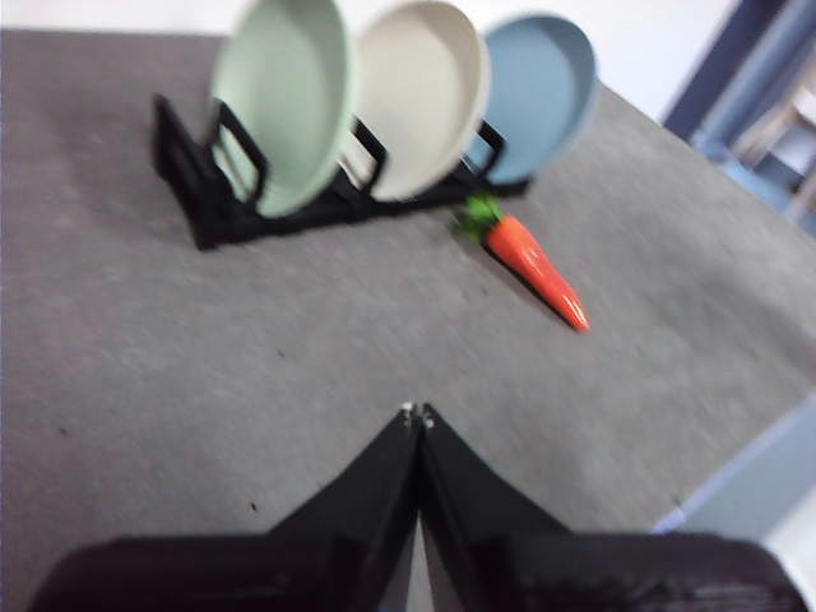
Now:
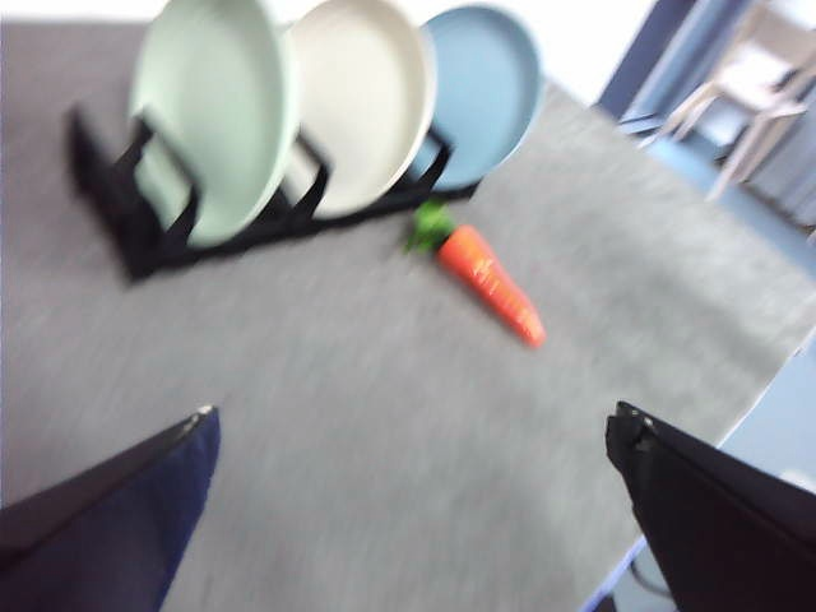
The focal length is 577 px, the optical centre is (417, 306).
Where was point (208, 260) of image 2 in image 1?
[270, 236]
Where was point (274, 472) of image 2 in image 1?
[320, 416]
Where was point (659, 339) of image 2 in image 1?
[711, 333]
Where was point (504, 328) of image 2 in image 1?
[549, 311]
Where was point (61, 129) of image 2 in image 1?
[151, 122]
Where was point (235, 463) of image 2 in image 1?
[285, 405]
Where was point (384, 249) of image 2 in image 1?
[435, 234]
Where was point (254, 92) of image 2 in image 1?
[318, 77]
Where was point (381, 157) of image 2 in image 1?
[433, 143]
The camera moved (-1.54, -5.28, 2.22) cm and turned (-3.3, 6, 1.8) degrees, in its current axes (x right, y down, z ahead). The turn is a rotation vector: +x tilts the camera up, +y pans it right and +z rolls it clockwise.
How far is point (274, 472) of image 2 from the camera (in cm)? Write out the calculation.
Same point in image 1: (320, 416)
Lens distortion: small
Without the rotation = (320, 416) rotated by (3.3, -6, -1.8) degrees = (261, 388)
Disparity in y = 388 - 472 = -84 px
Pixels from centre = 388 - 306 = 82 px
Depth = (focal length * move down - pixels from centre * move ahead) / disparity = (577 * (-5.28) - 82 * 2.22) / (-84) = (-3046.56 - 182.04) / (-84) = -3228.6 / (-84) = 38.4 cm
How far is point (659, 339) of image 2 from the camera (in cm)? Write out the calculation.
Same point in image 1: (711, 333)
Lens distortion: small
Without the rotation = (711, 333) rotated by (3.3, -6, -1.8) degrees = (638, 291)
Disparity in y = 291 - 339 = -48 px
Pixels from centre = 291 - 306 = -15 px
Depth = (focal length * move down - pixels from centre * move ahead) / disparity = (577 * (-5.28) - (-15) * 2.22) / (-48) = (-3046.56 - (-33.3)) / (-48) = -3013.26 / (-48) = 62.8 cm
